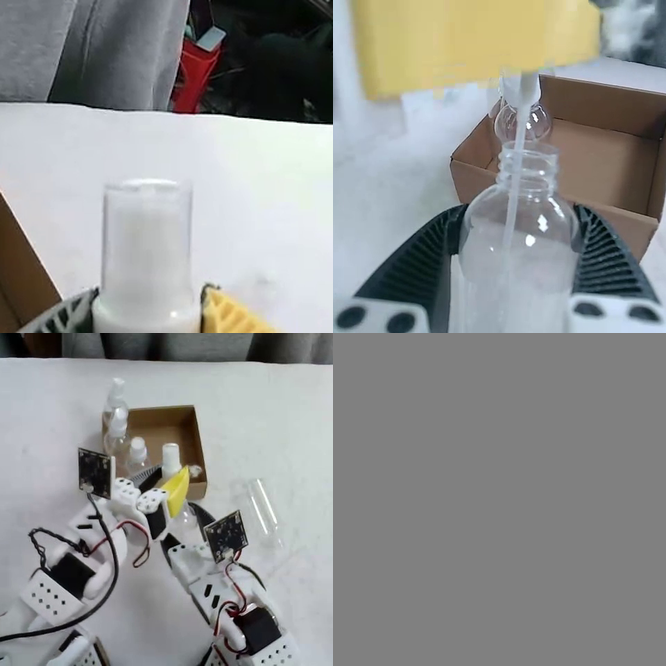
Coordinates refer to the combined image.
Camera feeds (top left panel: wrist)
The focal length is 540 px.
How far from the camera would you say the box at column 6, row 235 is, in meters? Depth: 0.327 m.
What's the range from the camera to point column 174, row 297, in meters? Maybe 0.107 m.
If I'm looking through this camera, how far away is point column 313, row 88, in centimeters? Approximately 205.8 cm.
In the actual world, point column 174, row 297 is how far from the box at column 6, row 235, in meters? Roughly 0.242 m in a straight line.
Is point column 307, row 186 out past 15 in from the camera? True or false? true
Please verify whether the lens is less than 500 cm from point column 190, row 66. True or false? true
